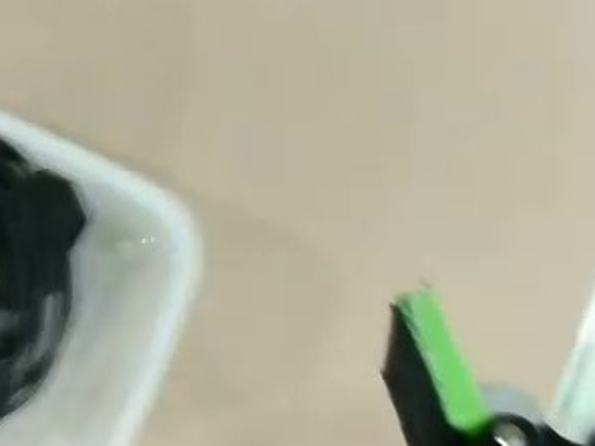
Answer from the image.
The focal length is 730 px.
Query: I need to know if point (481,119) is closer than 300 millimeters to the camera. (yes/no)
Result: no
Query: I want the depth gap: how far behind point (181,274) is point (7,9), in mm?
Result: 86
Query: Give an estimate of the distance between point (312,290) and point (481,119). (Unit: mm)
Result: 152
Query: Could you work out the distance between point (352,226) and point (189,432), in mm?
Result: 161
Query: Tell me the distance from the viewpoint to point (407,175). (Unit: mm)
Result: 451
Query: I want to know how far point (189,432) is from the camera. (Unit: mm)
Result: 435
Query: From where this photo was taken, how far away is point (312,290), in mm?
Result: 444
